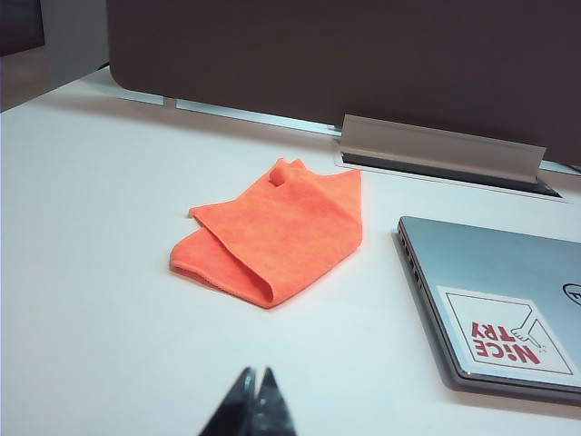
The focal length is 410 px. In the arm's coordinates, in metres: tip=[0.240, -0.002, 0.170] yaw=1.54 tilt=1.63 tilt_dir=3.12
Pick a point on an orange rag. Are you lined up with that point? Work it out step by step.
Orange rag: at (273, 232)
Going straight down, the gripper lands: below the picture
Error right in the picture ~ -0.003 m
Error up in the picture ~ 0.312 m
Picture right, in the arm's axes = (cos(yaw), sin(yaw)) = (cos(1.54), sin(1.54)) = (0.031, 1.000)
Picture up, in the arm's axes = (-sin(yaw), cos(yaw)) = (-1.000, 0.031)
Move = error right * picture right + error up * picture up = -0.003 * (0.031, 1.000) + 0.312 * (-1.000, 0.031) = (-0.312, 0.007) m
Target = tip + move = (0.240, -0.002) + (-0.312, 0.007) = (-0.072, 0.005) m
Length of the move = sqrt((-0.312)**2 + 0.007**2) = 0.312 m
Lined up (within 0.02 m)? 0.312 >= 0.02, so no
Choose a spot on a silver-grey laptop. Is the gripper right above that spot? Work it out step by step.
Silver-grey laptop: at (508, 304)
Going straight down, the gripper lands: below the picture
Error right in the picture ~ 0.210 m
Error up in the picture ~ 0.229 m
Picture right, in the arm's axes = (cos(yaw), sin(yaw)) = (cos(1.54), sin(1.54)) = (0.031, 1.000)
Picture up, in the arm's axes = (-sin(yaw), cos(yaw)) = (-1.000, 0.031)
Move = error right * picture right + error up * picture up = 0.210 * (0.031, 1.000) + 0.229 * (-1.000, 0.031) = (-0.222, 0.217) m
Target = tip + move = (0.240, -0.002) + (-0.222, 0.217) = (0.018, 0.215) m
Length of the move = sqrt((-0.222)**2 + 0.217**2) = 0.310 m
Lined up (within 0.02 m)? 0.310 >= 0.02, so no
